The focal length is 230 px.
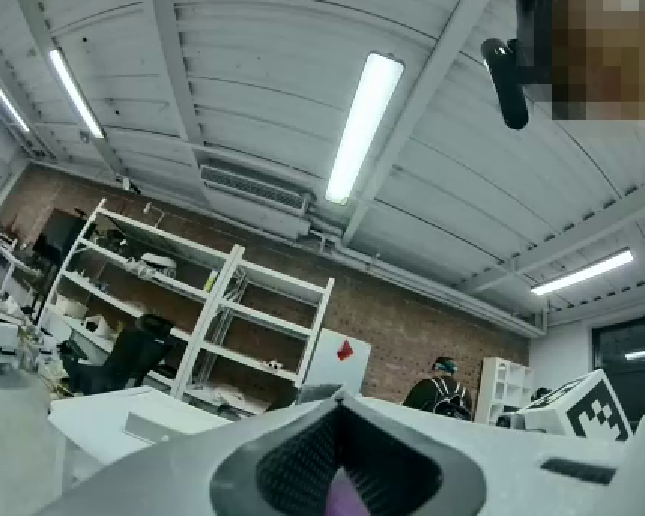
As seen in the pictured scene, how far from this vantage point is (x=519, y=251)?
2170mm

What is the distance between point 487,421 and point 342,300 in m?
2.686

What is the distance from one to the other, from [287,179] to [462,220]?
1.967 meters

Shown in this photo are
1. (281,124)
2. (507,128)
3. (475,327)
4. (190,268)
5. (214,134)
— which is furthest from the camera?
(475,327)

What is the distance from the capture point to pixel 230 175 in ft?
7.930

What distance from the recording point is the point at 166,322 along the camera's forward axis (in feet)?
4.661

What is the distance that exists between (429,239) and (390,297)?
37.30 inches

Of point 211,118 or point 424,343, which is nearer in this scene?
point 211,118

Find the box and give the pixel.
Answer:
(160,429)

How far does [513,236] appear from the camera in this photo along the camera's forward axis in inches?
80.14

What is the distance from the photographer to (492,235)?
7.101 ft

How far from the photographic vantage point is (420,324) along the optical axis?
9.668 feet

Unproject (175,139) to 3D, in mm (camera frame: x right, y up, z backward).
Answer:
(-1739, 1444, -2356)

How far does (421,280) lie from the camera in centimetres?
273.3

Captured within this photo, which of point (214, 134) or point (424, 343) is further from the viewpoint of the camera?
point (424, 343)

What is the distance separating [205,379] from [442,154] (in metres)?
3.213

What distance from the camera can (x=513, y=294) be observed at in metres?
2.863

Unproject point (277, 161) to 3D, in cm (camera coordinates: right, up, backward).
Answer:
(-48.7, 104.3, -239.5)
